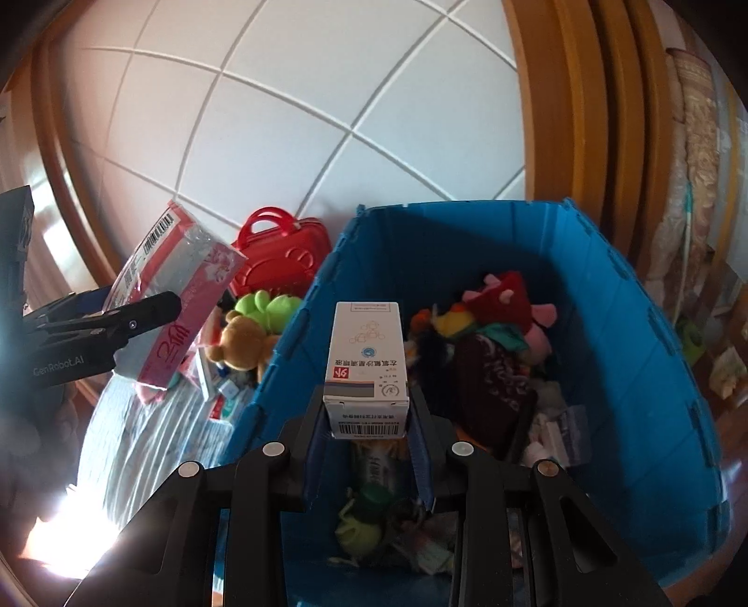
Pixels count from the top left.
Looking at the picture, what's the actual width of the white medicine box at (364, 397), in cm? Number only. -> 3.1
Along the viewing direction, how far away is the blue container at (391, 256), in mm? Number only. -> 580
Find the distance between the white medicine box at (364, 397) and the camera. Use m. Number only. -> 0.103
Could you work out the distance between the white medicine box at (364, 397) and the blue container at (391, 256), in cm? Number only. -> 50.3
